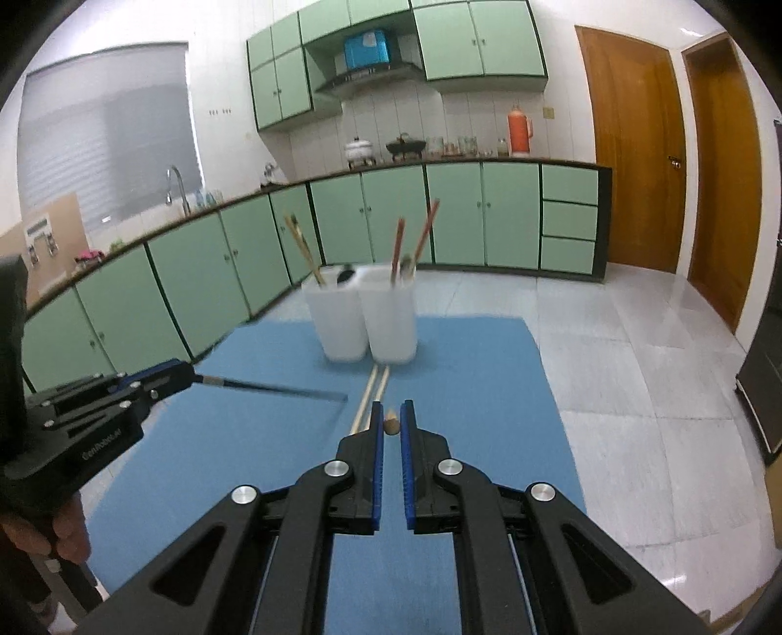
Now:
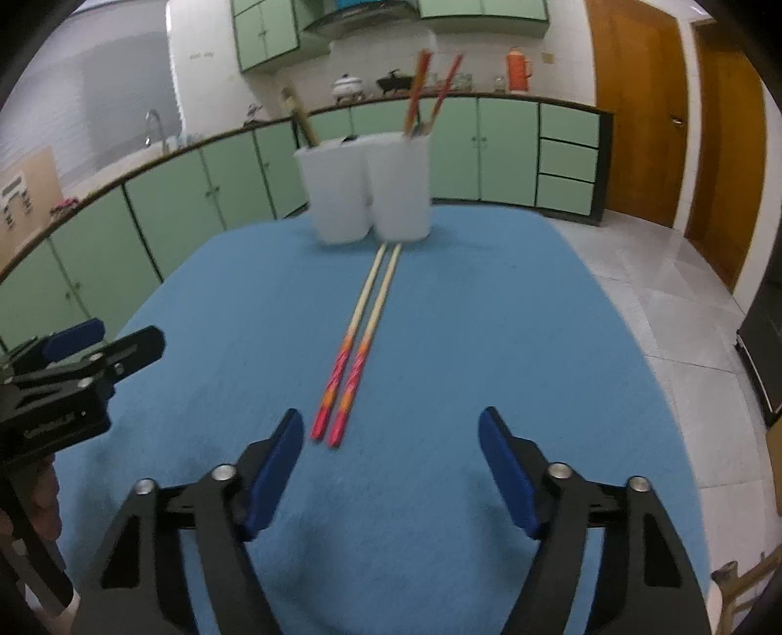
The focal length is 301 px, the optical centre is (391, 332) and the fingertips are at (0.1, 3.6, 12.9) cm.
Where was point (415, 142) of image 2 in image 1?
[399, 290]
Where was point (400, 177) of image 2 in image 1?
[387, 317]
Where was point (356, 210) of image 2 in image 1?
[354, 337]
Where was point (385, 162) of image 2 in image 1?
[375, 304]
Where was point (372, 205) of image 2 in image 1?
[367, 333]
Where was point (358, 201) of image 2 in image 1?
[355, 331]
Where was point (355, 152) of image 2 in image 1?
[350, 295]
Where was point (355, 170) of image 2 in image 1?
[351, 310]
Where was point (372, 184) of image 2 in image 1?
[365, 320]
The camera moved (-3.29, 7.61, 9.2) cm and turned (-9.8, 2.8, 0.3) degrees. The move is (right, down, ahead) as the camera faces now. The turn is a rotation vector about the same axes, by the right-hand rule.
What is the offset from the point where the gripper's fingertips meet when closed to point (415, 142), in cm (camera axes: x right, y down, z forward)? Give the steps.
Same point in image 1: (399, 290)
Lens distortion: too large to triangulate
Depth by eye ≈ 25.6 cm
Right of the camera ≈ 2.4 cm
Down from the camera ≈ -19.0 cm
From the fingertips = (right, down, depth) - fingertips = (2.4, -19.0, 25.6) - (0.1, 3.6, 12.9) = (2.3, -22.6, 12.7) cm
If I closed now, would that point be between the fingertips? no
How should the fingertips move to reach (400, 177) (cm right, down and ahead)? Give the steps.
Same point in image 1: (387, 317)
Lens distortion: too large to triangulate
Depth by eye ≈ 28.4 cm
Right of the camera ≈ 0.9 cm
Down from the camera ≈ -16.2 cm
From the fingertips = (right, down, depth) - fingertips = (0.9, -16.2, 28.4) - (0.1, 3.6, 12.9) = (0.8, -19.8, 15.5) cm
If I closed now, would that point be between the fingertips? no
